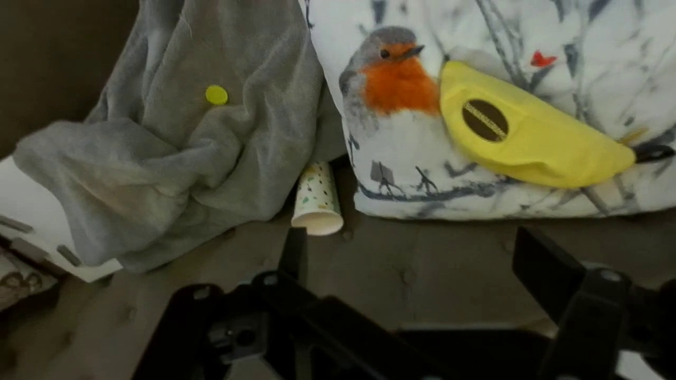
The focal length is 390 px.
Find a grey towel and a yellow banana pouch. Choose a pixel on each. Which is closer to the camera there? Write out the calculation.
Grey towel: pixel (175, 168), depth ≈ 56.7 cm
Yellow banana pouch: pixel (515, 135), depth ≈ 35.9 cm
Compare the depths: 35.9 < 56.7
Closer: yellow banana pouch
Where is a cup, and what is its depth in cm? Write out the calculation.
Pixel: (318, 218)
Edges: (305, 168), (320, 235)
Span in pixels = √((320 - 305)² + (235 - 168)²) = 69 px
Real span ≈ 12.0 cm
Depth = focal length · real span / span in pixels = 390 · 12.0 / 69 = 67.8 cm
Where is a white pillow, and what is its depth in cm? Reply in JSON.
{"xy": [606, 82], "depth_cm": 35.5}
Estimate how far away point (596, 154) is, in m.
0.361
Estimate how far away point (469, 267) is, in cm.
54.7
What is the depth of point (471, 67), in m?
0.373
